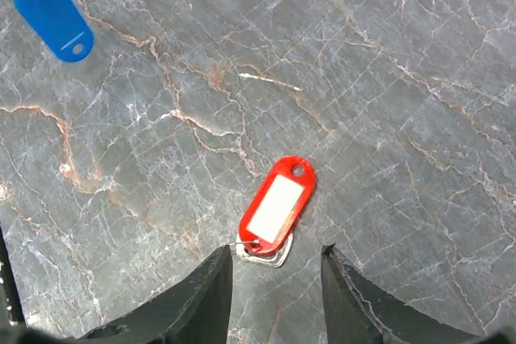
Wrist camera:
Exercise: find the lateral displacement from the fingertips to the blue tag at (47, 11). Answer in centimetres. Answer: About 10.3 centimetres to the left.
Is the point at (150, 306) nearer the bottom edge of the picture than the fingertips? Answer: Yes.
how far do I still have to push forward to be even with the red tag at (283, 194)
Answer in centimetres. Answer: 3.9 centimetres or so.
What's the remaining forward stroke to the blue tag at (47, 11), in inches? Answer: It's 4.0 inches.
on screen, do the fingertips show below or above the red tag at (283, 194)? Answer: In the image, the fingertips are below the red tag at (283, 194).
